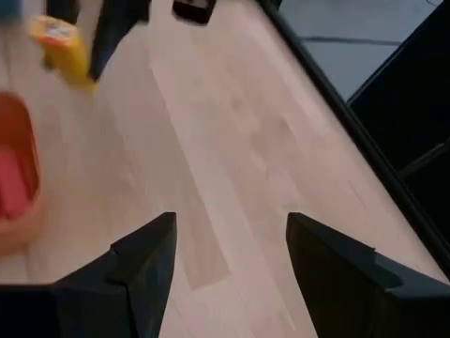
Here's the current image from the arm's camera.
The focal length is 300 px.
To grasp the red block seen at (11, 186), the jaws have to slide left.
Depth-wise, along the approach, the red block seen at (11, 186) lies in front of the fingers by seventeen centimetres.
